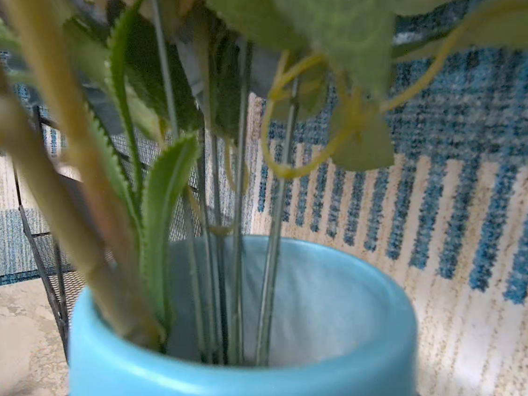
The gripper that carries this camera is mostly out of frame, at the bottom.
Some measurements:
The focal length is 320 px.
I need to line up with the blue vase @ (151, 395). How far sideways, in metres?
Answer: For the blue vase @ (151, 395): 0.013 metres left.
